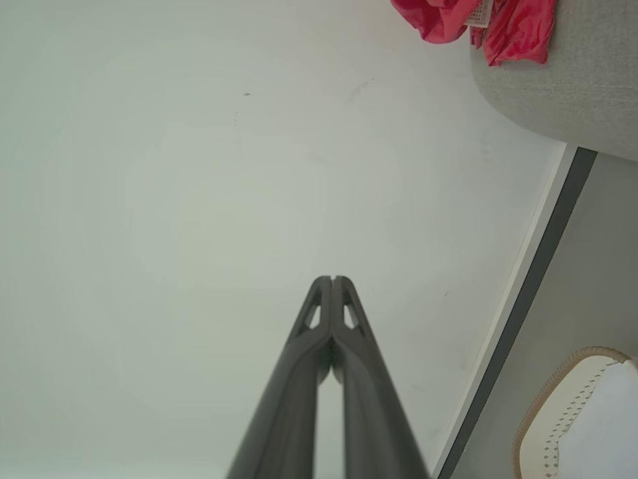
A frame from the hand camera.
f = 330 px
(1) Let me know how far beyond pixel (106,88) pixel (526,315) sits along the viewing direction. Measure in cm.
Solution: 17.8cm.
(2) Depth check: which is nearer the camera, pixel (104,111) or pixel (430,231)?
Solution: Pixel (104,111).
(3) Find the distance between pixel (232,109) and pixel (104,111). Measure in cm.
Solution: 19.4cm.
(4) What is the depth value of pixel (300,118), in cm?
Solution: 52.2cm.
(5) How far away does pixel (232,109) sit from the point where this was shot, in cm?
Solution: 51.7cm.
(6) What's the distance to pixel (278,271) from the camera position, in cm?
Solution: 63.1cm.
